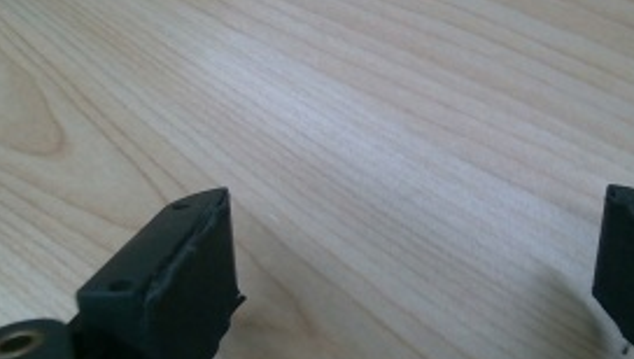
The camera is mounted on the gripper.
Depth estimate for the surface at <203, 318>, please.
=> 7.8 cm
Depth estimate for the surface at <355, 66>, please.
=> 13.9 cm
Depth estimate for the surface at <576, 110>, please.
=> 12.5 cm
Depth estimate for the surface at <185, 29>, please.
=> 15.1 cm
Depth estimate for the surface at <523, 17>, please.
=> 14.2 cm
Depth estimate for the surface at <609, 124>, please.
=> 12.2 cm
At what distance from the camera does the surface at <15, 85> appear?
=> 14.7 cm
